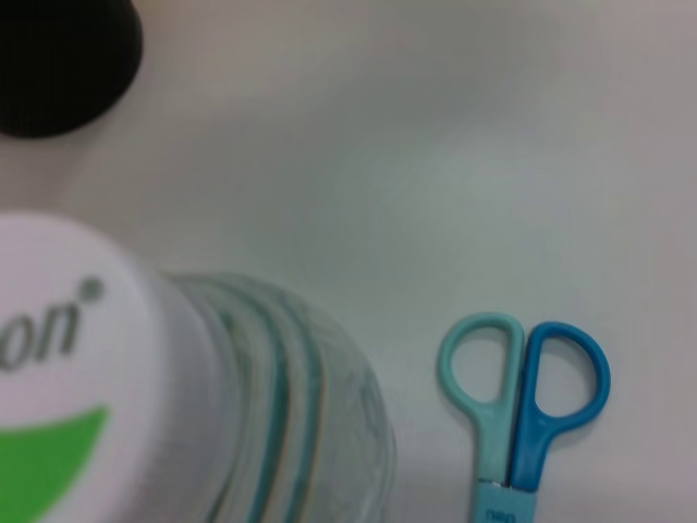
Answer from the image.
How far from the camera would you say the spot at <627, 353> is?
22.1 cm
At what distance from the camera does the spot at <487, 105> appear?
25.5 cm
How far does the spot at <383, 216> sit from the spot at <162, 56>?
11.8 cm
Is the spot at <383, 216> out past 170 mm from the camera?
Yes
